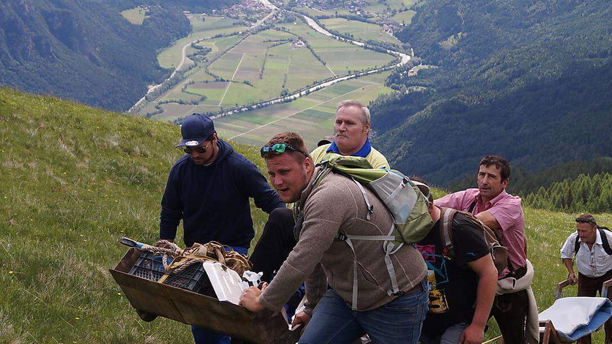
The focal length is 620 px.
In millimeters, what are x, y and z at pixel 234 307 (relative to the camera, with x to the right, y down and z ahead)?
(-532, 1006, 4578)

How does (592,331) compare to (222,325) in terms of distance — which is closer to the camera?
(222,325)

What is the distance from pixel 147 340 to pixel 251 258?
176 cm

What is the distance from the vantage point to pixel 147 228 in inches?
451

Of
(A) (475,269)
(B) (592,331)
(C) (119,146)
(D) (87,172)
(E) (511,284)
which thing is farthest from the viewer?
(C) (119,146)

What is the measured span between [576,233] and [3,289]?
9.78 meters

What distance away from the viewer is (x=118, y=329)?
7.20 m

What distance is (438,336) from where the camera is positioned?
5.69 metres

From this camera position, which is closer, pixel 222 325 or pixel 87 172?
pixel 222 325

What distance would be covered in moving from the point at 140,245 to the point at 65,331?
1.83m

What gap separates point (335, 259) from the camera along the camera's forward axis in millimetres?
4656

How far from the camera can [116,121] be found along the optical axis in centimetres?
1896

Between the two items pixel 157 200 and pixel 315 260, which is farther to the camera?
pixel 157 200

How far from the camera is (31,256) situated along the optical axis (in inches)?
326

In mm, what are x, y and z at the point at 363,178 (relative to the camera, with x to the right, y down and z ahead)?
(427, 50, 4551)

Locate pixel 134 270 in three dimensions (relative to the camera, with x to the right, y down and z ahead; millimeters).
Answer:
(-1551, 891, 5582)

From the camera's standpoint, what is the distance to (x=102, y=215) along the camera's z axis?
11302 mm

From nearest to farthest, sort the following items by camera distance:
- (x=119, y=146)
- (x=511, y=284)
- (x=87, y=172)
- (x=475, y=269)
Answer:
1. (x=475, y=269)
2. (x=511, y=284)
3. (x=87, y=172)
4. (x=119, y=146)

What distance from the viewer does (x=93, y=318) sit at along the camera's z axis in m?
7.36

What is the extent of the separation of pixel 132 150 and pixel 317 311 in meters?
12.7

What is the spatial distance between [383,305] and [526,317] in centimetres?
304

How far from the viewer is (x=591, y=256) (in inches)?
446

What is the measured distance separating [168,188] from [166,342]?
6.11 ft
